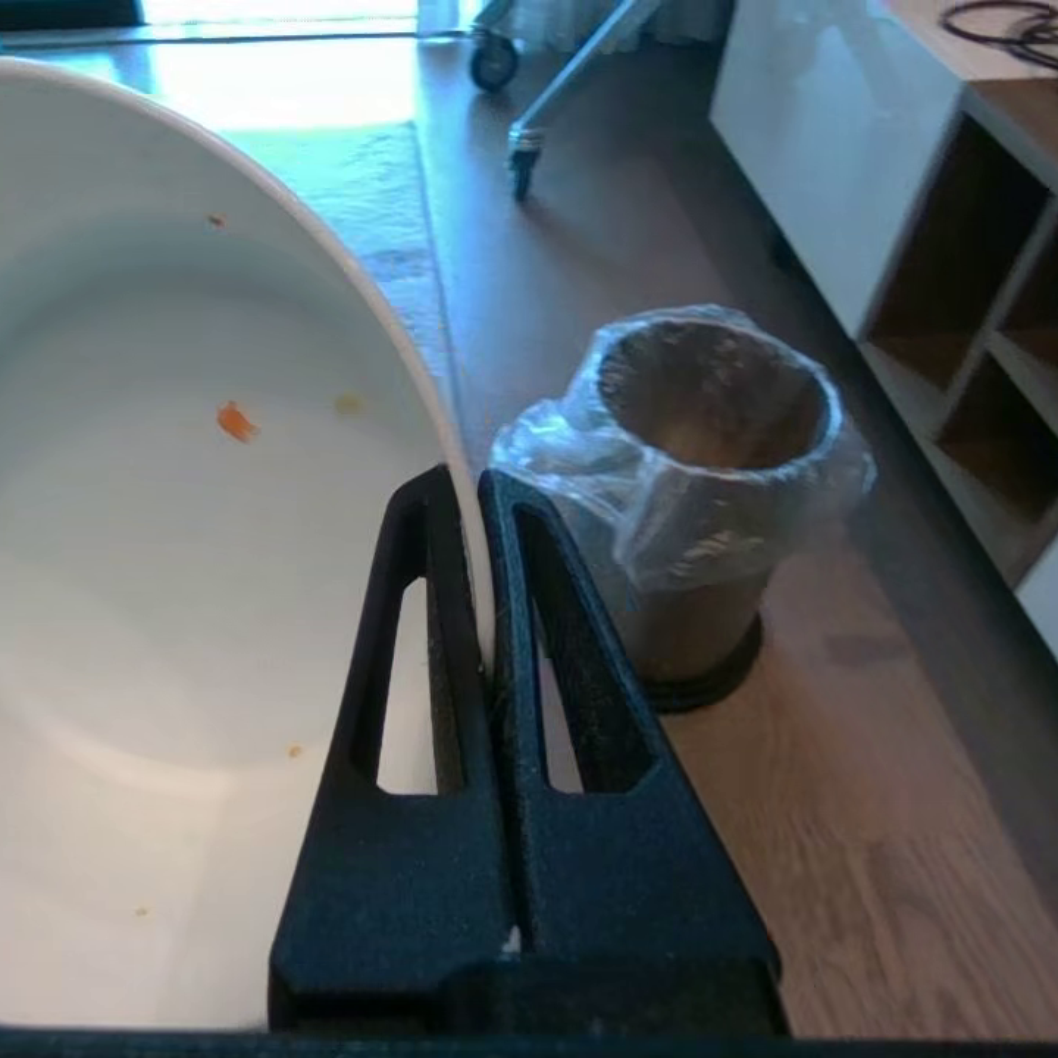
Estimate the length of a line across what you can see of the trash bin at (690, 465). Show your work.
True size ≈ 24.4 cm
Edge pixels: (600, 331), (767, 578)
Size in the image = sqrt((767 - 600)^2 + (578 - 331)^2) = 298 px
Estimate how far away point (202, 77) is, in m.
1.923
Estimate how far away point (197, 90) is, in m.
1.885
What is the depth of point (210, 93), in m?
1.871
